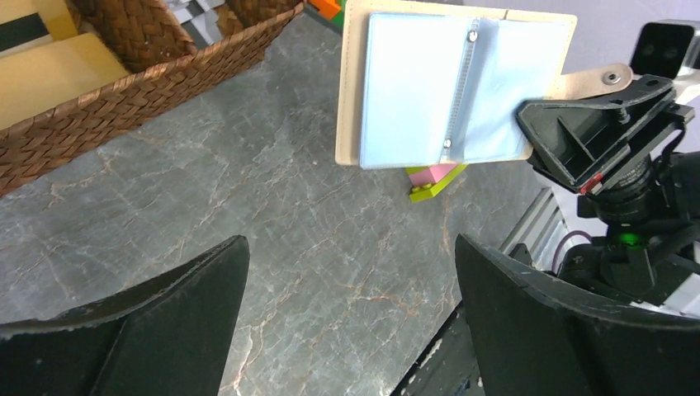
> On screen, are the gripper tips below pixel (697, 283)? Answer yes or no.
No.
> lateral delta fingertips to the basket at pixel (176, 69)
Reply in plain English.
The lateral offset of the basket from the gripper fingertips is 3.7 inches left.
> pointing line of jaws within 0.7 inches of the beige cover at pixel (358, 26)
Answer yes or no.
no
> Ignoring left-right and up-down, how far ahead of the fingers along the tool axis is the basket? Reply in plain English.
The axial distance from the jaws to the basket is 3.7 inches.
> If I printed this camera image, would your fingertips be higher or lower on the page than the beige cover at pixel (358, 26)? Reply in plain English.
The fingertips are lower in the camera image.
